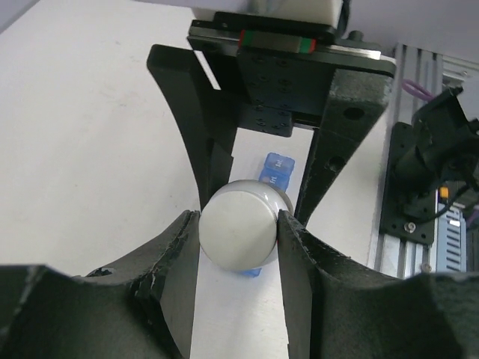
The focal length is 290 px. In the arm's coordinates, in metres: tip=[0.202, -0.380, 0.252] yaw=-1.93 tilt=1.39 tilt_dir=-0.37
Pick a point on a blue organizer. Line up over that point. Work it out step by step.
Blue organizer: pixel (278, 167)
Spot straight below the gripper: (240, 217)
Offset right in the image ~ 0.063 m
Offset up in the image ~ 0.160 m
Image right, in the arm's axes = (cos(yaw), sin(yaw)) = (cos(-1.93), sin(-1.93)) = (-0.352, -0.936)
Image up, in the arm's axes = (-sin(yaw), cos(yaw)) = (0.936, -0.352)
Move = offset right * image right + offset up * image up = 0.063 * (-0.352, -0.936) + 0.160 * (0.936, -0.352) = (0.128, -0.115) m
Goal = tip + move = (0.202, -0.380) + (0.128, -0.115) = (0.330, -0.495) m
Distance to move = sqrt(0.128**2 + (-0.115)**2) = 0.172 m
Lined up before the move (within 0.02 m)? 0.172 >= 0.02, so no
